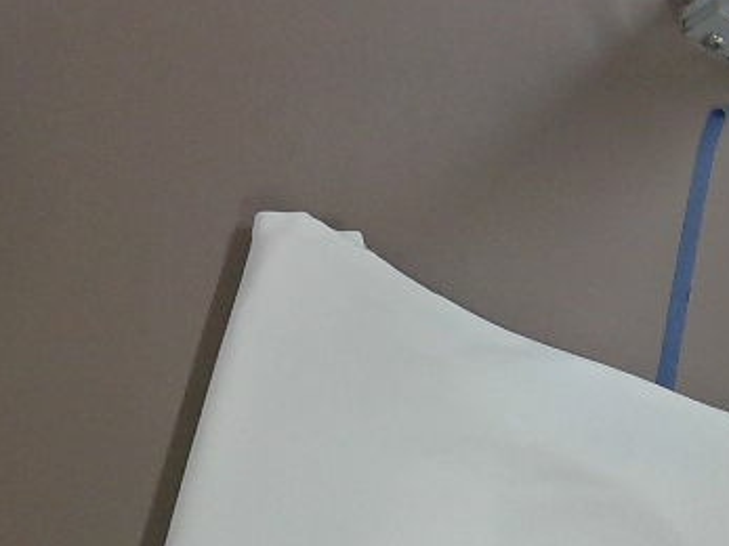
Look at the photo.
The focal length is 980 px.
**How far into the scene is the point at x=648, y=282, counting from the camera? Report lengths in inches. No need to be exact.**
18 inches.

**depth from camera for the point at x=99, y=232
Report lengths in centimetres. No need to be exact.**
33 centimetres.

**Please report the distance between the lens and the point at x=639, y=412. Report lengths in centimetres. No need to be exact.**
43 centimetres.

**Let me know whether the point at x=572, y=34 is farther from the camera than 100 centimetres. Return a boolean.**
False

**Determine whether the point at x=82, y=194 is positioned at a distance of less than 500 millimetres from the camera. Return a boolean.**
True

